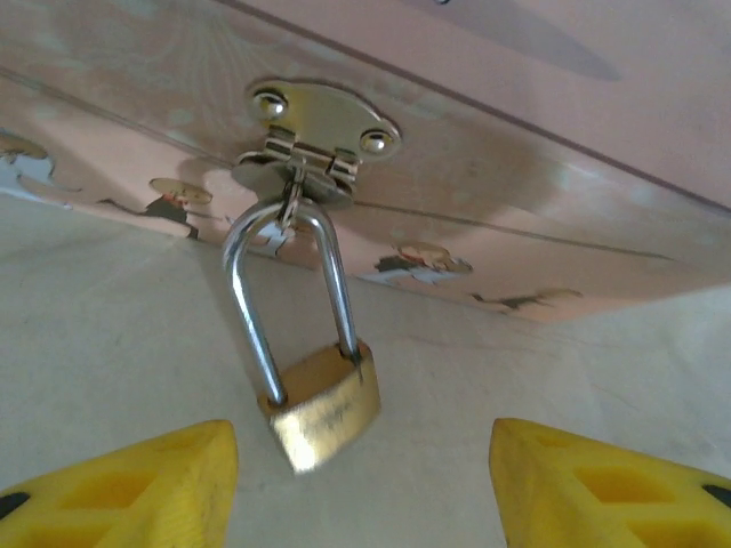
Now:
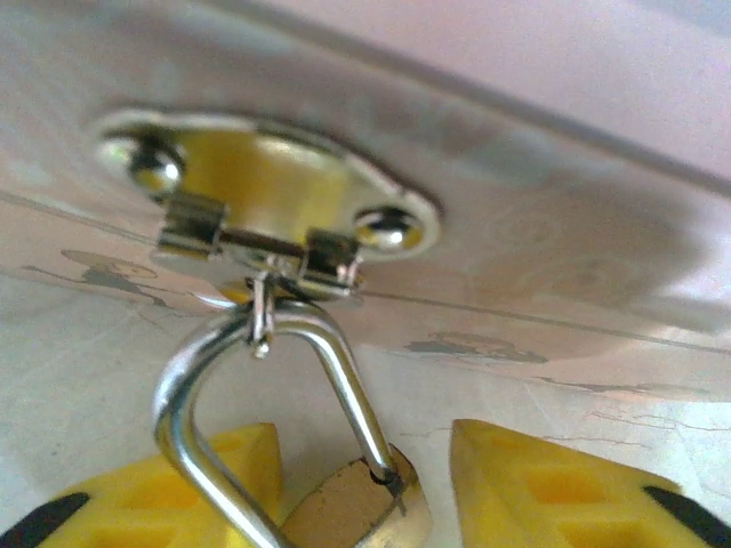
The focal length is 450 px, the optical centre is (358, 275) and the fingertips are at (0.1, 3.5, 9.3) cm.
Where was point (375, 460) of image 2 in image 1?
[345, 337]
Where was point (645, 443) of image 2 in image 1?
[553, 353]
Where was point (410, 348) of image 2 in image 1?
[379, 268]
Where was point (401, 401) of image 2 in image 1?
[370, 321]
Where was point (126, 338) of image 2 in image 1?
[166, 262]
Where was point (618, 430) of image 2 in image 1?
[532, 343]
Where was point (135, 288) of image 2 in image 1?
[184, 217]
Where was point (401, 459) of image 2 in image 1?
[362, 344]
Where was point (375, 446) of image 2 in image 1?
[347, 325]
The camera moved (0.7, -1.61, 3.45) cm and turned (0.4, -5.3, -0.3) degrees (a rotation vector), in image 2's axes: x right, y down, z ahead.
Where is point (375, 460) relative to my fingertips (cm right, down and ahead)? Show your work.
Same point in image 1: (345, 337)
Lens distortion: small
With the camera's turn undone = (345, 337) rotated by (-0.4, 5.3, 0.3) degrees = (386, 340)
Shift in y = 340 - 460 = -120 px
Pixels from centre = 340 - 275 = 65 px
Depth = (focal length * move down - pixels from centre * move ahead) / shift = (450 * (-1.61) - 65 * 3.45) / (-120) = (-724.5 - 224.25) / (-120) = -948.75 / (-120) = 7.9 cm
Right of the camera = (x - centre x) * depth / focal length = (375 - 358) * 7.9 / 450 = 0.3 cm
Down from the camera = (y - centre y) * depth / focal length = (460 - 275) * 7.9 / 450 = 3.2 cm
From the fingertips = (right, down, depth) - fingertips = (0.3, 3.2, 7.9) - (0.1, 3.5, 9.3) = (0.2, -0.3, -1.4) cm
Would closing now pinch that exact spot? yes
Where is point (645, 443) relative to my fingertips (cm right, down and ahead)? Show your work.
Same point in image 1: (553, 353)
Lens distortion: small
With the camera's turn undone = (553, 353) rotated by (-0.4, 5.3, 0.3) degrees = (605, 361)
Shift in y = 361 - 443 = -82 px
Pixels from centre = 361 - 275 = 86 px
Depth = (focal length * move down - pixels from centre * move ahead) / shift = (450 * (-1.61) - 86 * 3.45) / (-82) = (-724.5 - 296.7) / (-82) = -1021.2 / (-82) = 12.5 cm
Right of the camera = (x - centre x) * depth / focal length = (645 - 358) * 12.5 / 450 = 8.0 cm
Down from the camera = (y - centre y) * depth / focal length = (443 - 275) * 12.5 / 450 = 4.7 cm
From the fingertips = (right, down, depth) - fingertips = (8.0, 4.7, 12.5) - (0.1, 3.5, 9.3) = (7.9, 1.2, 3.2) cm
Would closing now pinch that exact spot? no
